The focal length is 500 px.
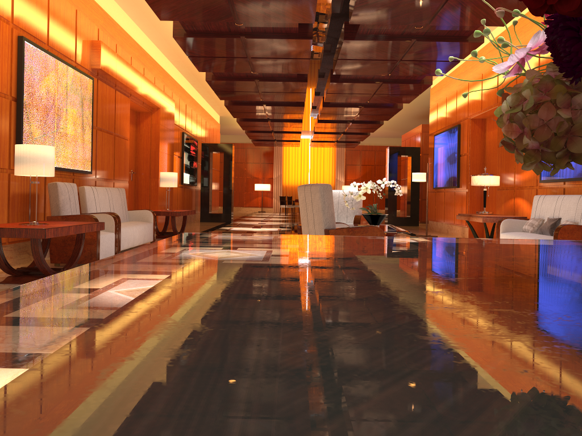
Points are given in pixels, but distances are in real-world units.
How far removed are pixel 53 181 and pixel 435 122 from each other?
10.2 meters

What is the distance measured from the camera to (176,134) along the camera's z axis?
521 inches

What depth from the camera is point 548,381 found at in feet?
0.85

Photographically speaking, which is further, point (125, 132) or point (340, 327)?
point (125, 132)

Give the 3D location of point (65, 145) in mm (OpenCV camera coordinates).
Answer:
(-3008, -697, 6706)

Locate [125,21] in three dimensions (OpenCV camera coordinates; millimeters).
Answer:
(-3047, -3263, 9295)

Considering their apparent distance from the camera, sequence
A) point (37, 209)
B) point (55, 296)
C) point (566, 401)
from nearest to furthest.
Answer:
point (566, 401)
point (55, 296)
point (37, 209)

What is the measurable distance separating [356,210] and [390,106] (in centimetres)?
662

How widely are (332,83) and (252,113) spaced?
4.63 metres

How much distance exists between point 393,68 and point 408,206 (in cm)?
730

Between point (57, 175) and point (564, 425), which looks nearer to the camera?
point (564, 425)

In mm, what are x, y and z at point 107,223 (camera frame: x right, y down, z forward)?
(-2284, 317, 6257)

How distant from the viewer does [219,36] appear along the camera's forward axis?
778 cm

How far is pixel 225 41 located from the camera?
7935 mm

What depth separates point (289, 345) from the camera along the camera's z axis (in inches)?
12.4

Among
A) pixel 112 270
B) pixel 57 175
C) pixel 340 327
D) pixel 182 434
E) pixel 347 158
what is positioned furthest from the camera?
pixel 347 158

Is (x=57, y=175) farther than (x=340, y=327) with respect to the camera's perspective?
Yes

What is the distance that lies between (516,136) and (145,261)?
50cm

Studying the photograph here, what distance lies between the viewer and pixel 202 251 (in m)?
0.83

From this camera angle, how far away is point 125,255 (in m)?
0.76

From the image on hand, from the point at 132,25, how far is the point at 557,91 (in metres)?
10.3

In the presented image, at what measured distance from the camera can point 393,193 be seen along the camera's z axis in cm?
1586

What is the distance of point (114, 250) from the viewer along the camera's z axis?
6.26m
